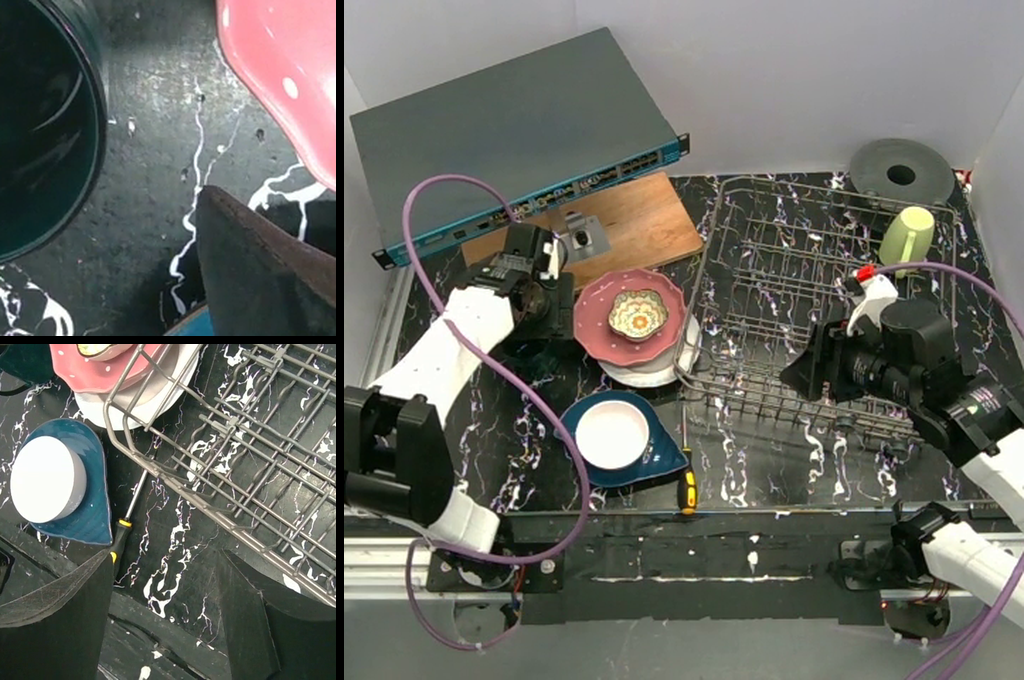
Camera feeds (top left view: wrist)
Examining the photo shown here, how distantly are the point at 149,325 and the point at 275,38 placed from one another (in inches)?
6.15

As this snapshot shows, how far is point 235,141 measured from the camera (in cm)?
25.4

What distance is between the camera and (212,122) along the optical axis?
25.0 centimetres

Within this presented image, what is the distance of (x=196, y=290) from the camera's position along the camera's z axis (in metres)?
0.284

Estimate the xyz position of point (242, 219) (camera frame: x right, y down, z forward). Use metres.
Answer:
(0.012, 0.009, 0.111)

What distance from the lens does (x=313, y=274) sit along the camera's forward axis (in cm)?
8.8

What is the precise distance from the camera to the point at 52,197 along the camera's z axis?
0.613ft

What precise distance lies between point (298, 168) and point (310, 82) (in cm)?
7.4

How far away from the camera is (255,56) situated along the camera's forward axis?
180 mm

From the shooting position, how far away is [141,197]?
263mm

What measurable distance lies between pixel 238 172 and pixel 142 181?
0.039 meters

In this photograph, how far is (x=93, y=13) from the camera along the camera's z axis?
0.715 ft

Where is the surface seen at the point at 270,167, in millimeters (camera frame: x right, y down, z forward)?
(40, -1, 260)

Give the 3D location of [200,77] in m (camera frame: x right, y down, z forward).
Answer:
(0.012, -0.035, 0.241)

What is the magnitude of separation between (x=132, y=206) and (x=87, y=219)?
2.0 cm

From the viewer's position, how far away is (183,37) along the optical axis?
234mm
